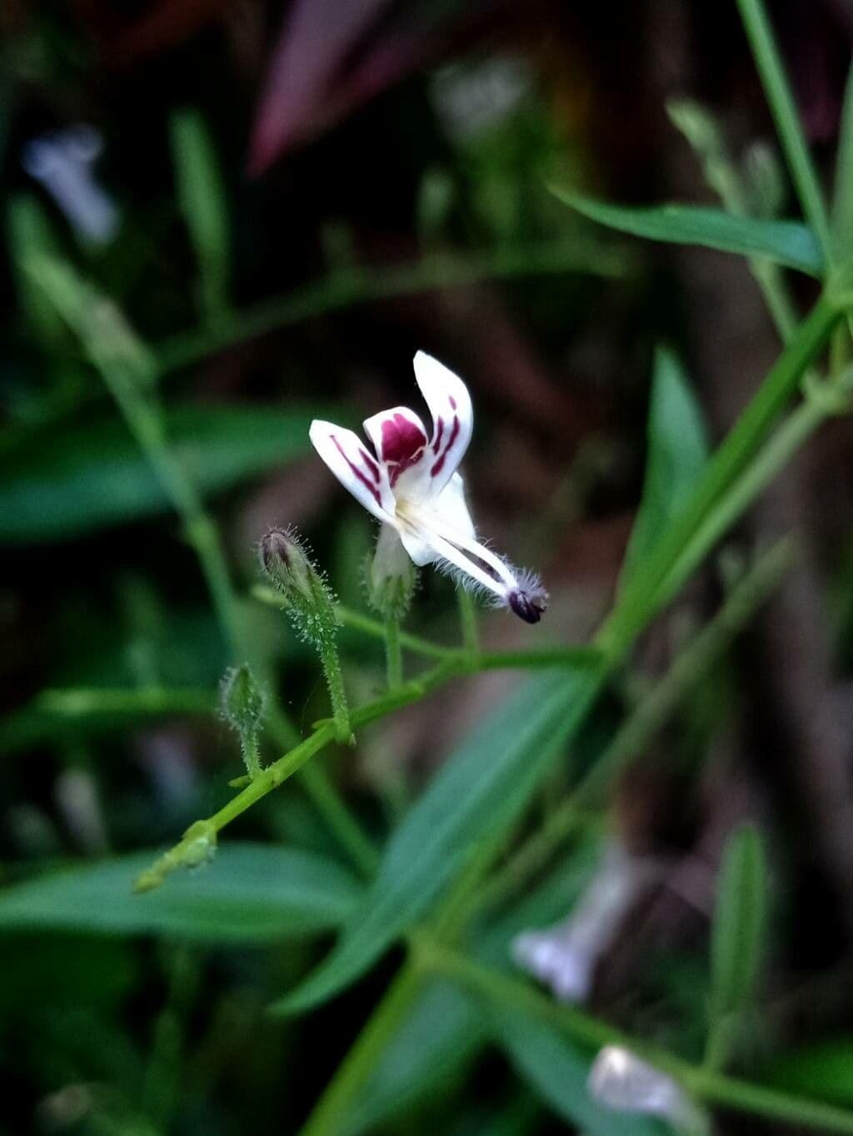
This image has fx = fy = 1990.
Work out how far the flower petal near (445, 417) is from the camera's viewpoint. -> 9.9 cm.
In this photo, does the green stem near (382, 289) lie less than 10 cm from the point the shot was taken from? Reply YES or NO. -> NO.
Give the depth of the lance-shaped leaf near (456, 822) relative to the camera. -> 11.9 cm.
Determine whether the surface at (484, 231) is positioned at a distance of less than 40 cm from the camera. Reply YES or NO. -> YES.
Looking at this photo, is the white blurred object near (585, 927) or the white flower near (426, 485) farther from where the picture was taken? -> The white blurred object.
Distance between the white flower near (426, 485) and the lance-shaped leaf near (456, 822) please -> 2.7 cm.
